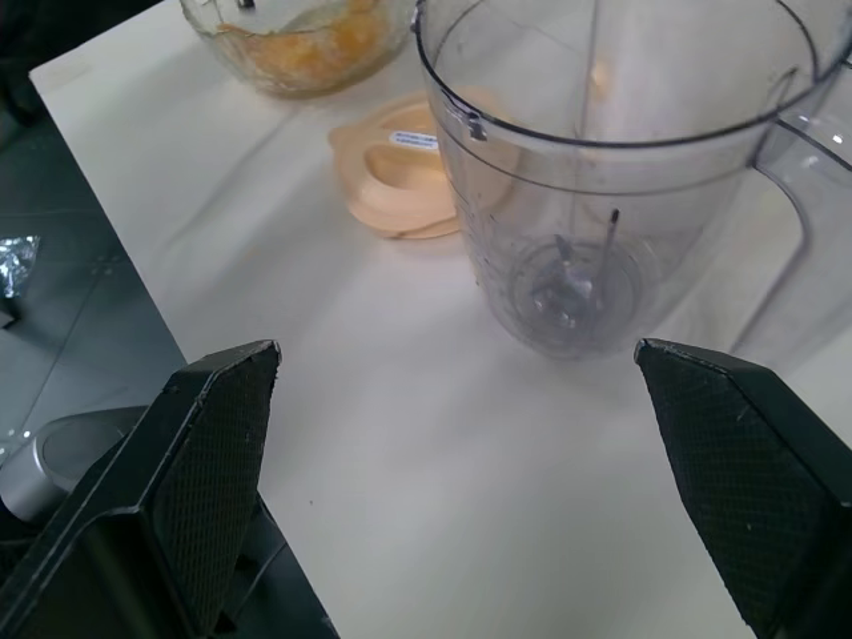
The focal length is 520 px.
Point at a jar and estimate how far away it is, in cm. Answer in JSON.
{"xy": [290, 47], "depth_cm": 40.3}
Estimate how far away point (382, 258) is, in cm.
35.1
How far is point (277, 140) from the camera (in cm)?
43.2
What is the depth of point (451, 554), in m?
0.26
